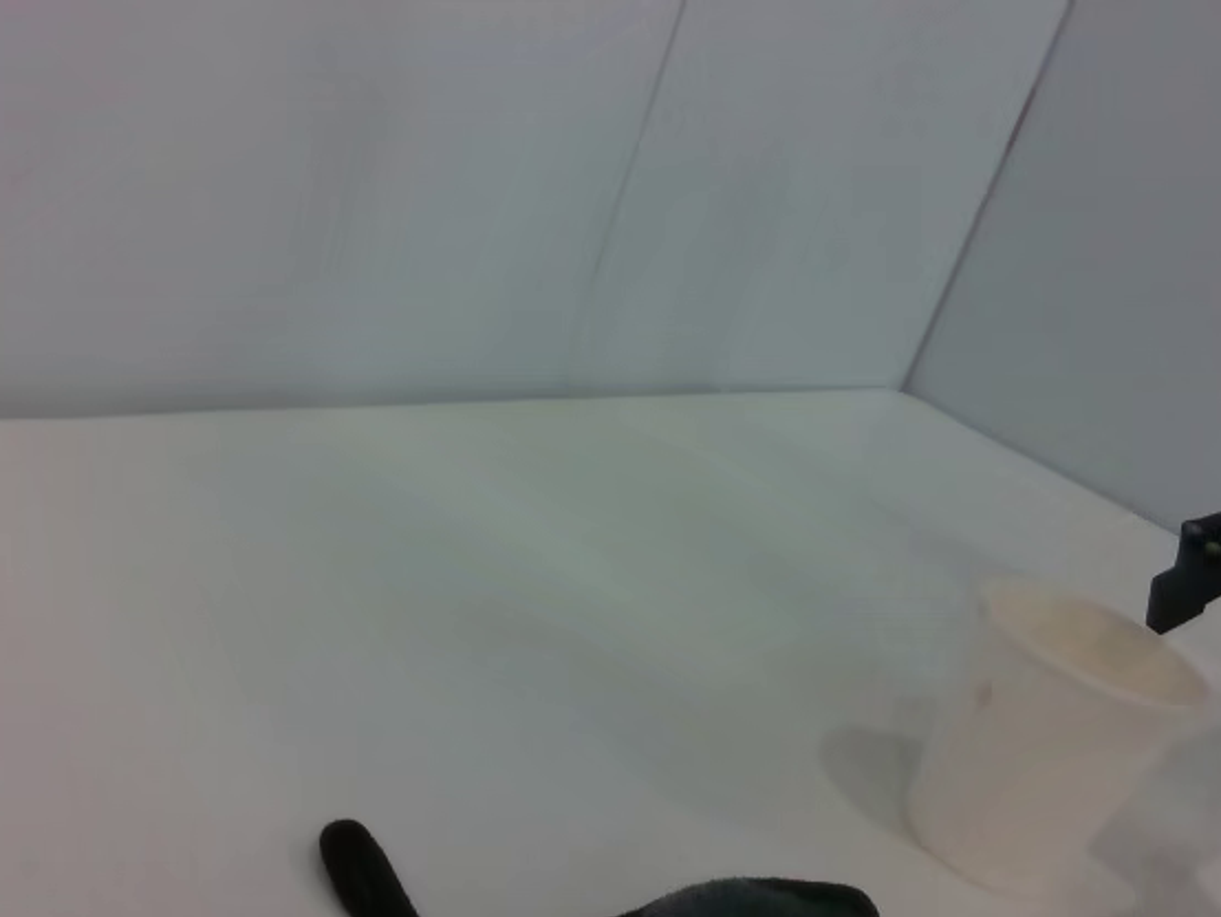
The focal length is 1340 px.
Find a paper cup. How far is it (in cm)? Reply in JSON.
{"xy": [1043, 739], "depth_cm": 39.6}
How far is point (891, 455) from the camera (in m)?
0.84
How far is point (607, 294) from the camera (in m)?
0.70
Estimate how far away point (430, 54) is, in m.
0.55
